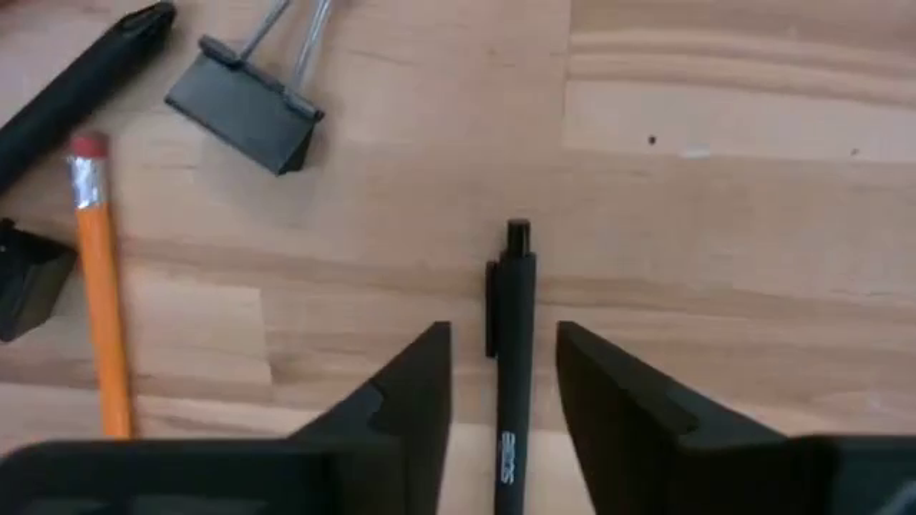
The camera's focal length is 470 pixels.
- the pen @ (513, 364) lateral position vs fingertips: right by 0.1 inches
- jaw tips to the pen @ (513, 364) forward along the approach axis: 0.8 inches
- the pen @ (513, 364) above/below tool axis (wrist cam): down by 0.8 inches
